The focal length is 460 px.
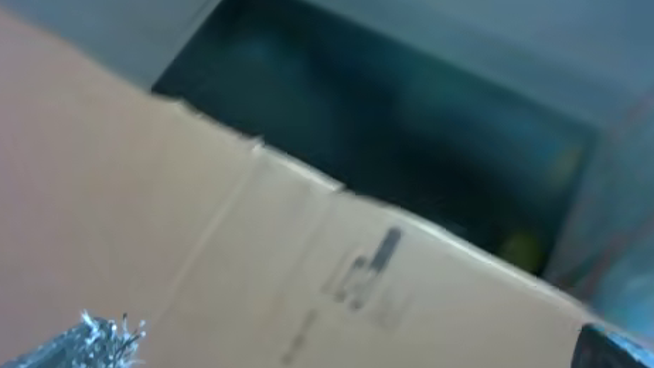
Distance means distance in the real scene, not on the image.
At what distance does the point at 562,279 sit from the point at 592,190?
1.711ft

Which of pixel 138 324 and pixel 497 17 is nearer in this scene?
pixel 138 324

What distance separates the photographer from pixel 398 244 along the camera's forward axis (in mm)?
637

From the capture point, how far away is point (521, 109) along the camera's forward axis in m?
2.47

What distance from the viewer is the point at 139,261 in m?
0.66

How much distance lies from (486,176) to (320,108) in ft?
3.13

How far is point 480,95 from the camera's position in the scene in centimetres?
252.3

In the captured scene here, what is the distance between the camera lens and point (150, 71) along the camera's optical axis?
8.256ft

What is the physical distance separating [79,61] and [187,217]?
352 millimetres

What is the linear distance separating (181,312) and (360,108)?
6.611ft

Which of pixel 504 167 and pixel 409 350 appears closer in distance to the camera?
pixel 409 350

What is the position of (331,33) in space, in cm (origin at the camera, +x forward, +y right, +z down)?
(273.1, 3.3, -90.1)

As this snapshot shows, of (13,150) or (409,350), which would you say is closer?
(409,350)

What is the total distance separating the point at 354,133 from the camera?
8.033 feet

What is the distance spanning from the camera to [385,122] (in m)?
2.48

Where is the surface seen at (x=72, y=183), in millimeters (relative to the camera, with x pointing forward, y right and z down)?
(706, -380, -1)

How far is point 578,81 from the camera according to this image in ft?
7.44
